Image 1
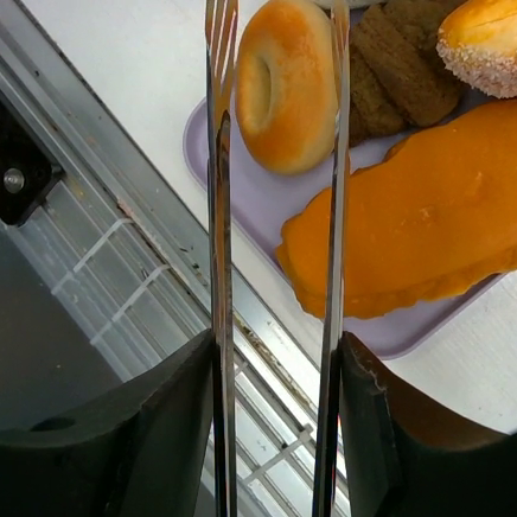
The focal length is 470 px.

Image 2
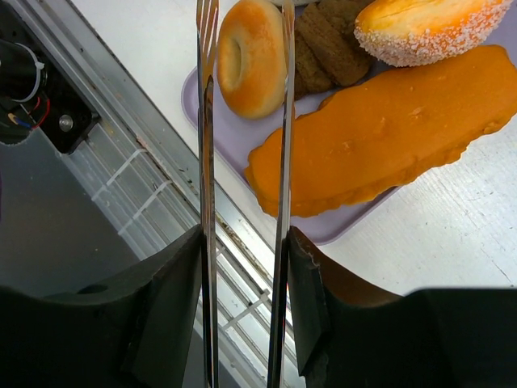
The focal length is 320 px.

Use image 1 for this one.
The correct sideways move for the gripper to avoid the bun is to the left.
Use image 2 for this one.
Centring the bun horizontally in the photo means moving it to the left.
